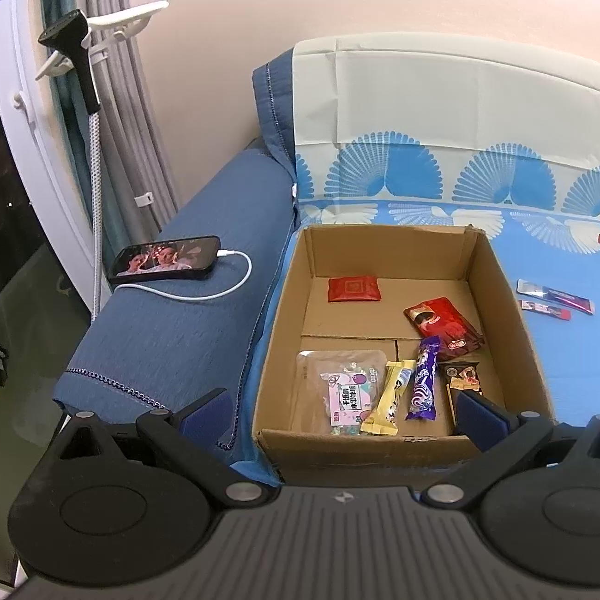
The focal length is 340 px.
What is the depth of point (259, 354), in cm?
48.7
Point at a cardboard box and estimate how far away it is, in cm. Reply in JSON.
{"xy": [416, 263], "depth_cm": 55.3}
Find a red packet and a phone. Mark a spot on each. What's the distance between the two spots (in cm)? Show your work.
Red packet: at (362, 288), depth ≈ 55.4 cm
Phone: at (175, 259), depth ≈ 40.9 cm
Difference in the image plane ≈ 25.3 cm
Depth difference = 55.4 - 40.9 = 14.5 cm
Straight-line distance = √(difference in the image plane² + depth difference²) = √(25.3² + 14.5²) = 29.2 cm
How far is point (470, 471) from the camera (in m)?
0.066
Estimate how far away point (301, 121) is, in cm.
67.0
